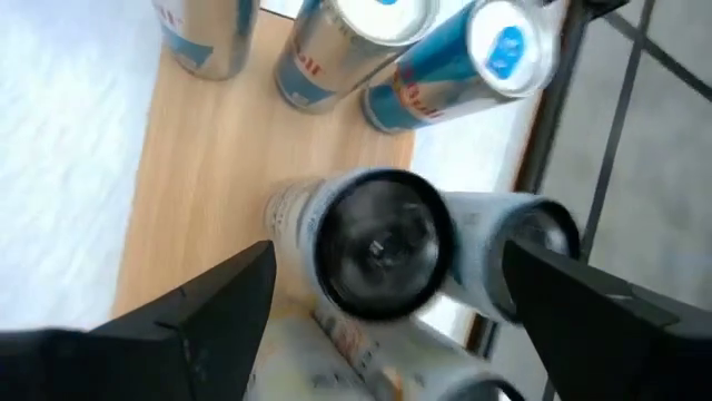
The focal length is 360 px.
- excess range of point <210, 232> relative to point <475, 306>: 9.0cm
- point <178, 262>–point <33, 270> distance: 10.7cm
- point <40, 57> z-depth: 25.0cm
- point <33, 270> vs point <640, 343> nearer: point <640, 343>
